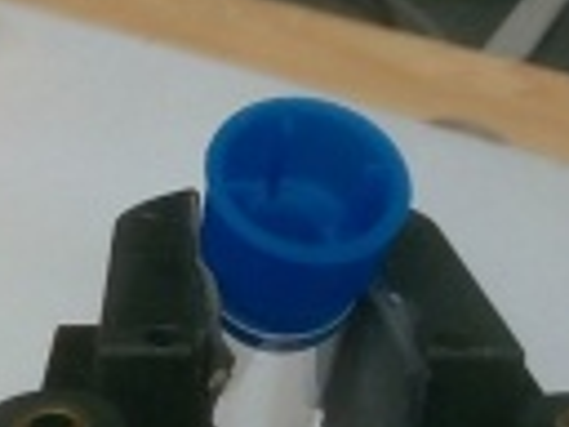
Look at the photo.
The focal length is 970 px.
Weighing the point at (451, 398) against the point at (28, 264) for camera distance, the nearer is the point at (451, 398).
Seen from the camera, of the point at (122, 42) and the point at (286, 157) the further one is the point at (122, 42).
The estimated depth of the point at (353, 322) from the camera is 0.090 m.
The point at (140, 2) sits 0.535 m from the camera.
Measured point to point, the point at (140, 2) and the point at (353, 322) are 0.471 m apart.
